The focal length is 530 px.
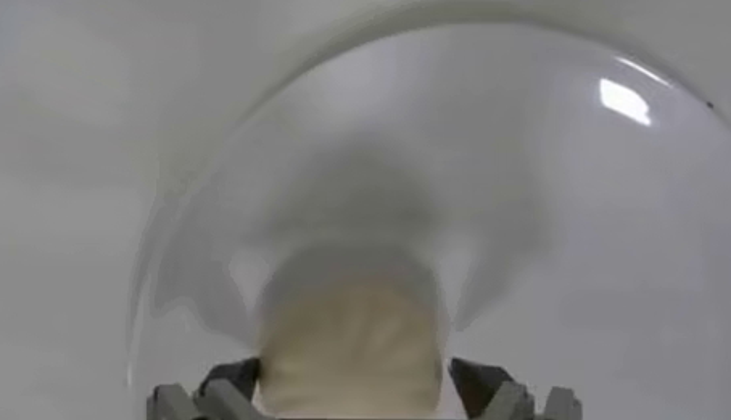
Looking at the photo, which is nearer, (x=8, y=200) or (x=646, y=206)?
(x=8, y=200)

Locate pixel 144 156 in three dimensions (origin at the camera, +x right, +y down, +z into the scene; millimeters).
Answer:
(-103, -25, 241)

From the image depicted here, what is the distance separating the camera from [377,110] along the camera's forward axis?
0.783 feet

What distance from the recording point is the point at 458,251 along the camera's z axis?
0.834 feet

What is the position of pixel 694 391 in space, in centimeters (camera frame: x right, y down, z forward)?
(16.2, 9.0, 26.3)

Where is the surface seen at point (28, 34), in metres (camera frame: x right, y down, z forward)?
(-0.156, -0.081, 0.239)

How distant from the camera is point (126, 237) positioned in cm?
23.7

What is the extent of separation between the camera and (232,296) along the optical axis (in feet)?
0.762

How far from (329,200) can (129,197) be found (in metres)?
0.093

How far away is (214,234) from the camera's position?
227 mm

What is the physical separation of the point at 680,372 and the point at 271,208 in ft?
0.707

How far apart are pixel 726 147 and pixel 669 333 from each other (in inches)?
3.60

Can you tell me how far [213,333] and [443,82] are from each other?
0.152 meters

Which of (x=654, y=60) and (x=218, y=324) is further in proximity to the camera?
(x=654, y=60)

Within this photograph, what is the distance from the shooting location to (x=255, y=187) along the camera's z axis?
231mm

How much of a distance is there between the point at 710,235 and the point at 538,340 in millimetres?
95

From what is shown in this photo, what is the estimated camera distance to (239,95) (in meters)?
0.249

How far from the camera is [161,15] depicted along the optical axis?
9.72 inches

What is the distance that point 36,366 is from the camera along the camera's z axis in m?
0.227

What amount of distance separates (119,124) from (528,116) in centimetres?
18.9

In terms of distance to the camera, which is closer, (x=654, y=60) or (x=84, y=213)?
(x=84, y=213)
